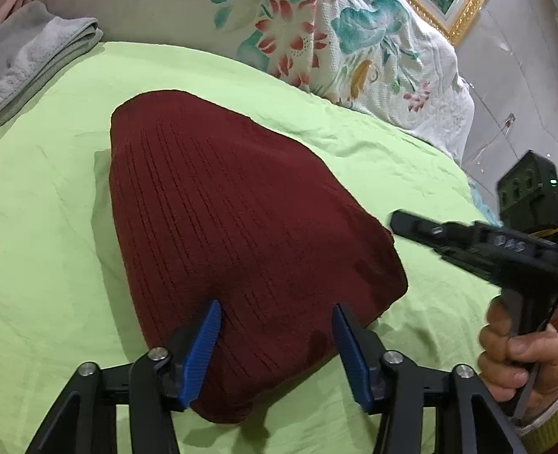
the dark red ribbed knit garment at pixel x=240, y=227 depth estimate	6.1 inches
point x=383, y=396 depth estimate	2.3 inches
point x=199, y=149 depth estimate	7.3 inches
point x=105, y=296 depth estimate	5.9 inches
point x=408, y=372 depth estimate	2.5 inches
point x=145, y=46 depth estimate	15.0 inches
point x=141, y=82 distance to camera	12.9 inches
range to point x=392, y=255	9.0 inches
